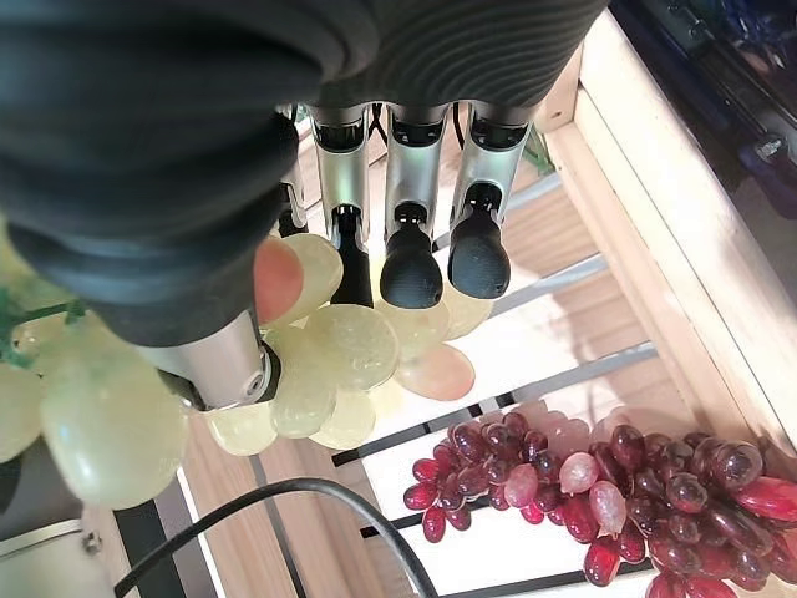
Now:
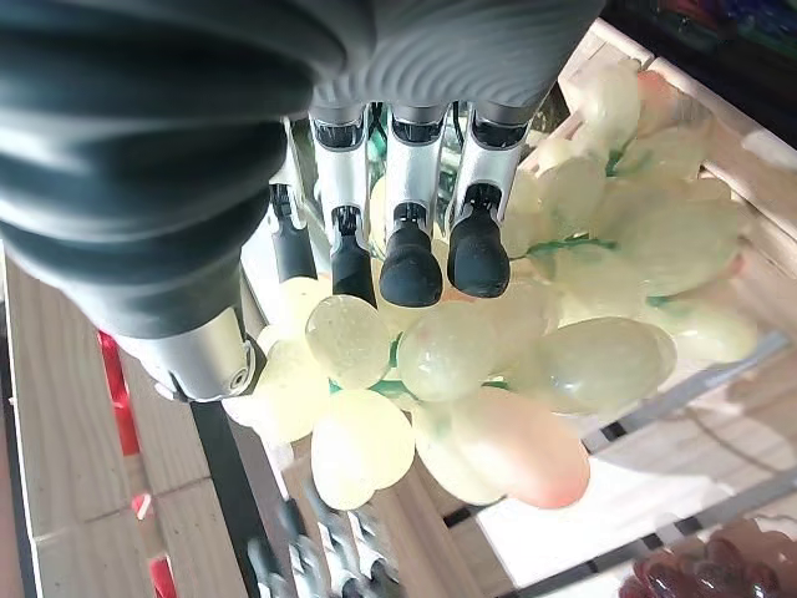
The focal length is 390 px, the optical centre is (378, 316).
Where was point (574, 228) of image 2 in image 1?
hidden
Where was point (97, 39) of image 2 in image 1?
on the gripper
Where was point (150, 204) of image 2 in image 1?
on the gripper
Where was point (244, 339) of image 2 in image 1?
on the gripper
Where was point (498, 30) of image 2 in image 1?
on the gripper
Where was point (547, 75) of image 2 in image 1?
on the gripper
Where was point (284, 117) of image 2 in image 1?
on the gripper
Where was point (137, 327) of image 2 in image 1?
on the gripper
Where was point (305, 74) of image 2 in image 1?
on the gripper
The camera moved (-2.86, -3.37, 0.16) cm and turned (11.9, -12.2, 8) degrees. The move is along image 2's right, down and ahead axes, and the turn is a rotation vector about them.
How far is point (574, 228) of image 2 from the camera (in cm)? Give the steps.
Same point in image 1: hidden, so can't triangulate
Estimated depth ~ 16.7 cm
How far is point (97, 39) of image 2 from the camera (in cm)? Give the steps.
Same point in image 1: it moves with the camera, so can't triangulate
Estimated depth ~ 3.6 cm
